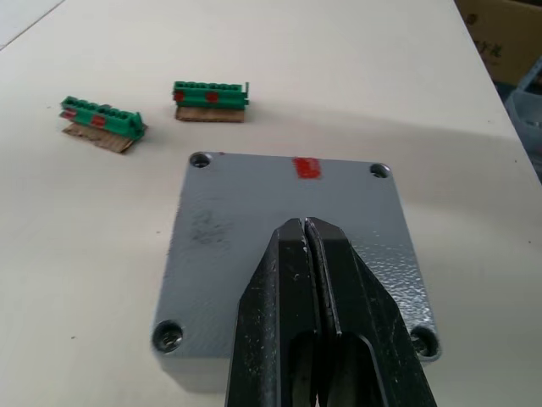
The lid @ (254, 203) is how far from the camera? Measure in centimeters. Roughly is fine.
Roughly 12 centimeters.

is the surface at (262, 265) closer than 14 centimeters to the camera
Yes

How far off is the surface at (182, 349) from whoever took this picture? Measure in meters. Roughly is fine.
0.08 meters.

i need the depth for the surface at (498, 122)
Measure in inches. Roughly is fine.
The camera is 10 inches from the surface at (498, 122).

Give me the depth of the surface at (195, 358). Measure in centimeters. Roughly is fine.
Approximately 8 centimeters.

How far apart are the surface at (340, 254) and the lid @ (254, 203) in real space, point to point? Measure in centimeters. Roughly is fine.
approx 4 centimeters

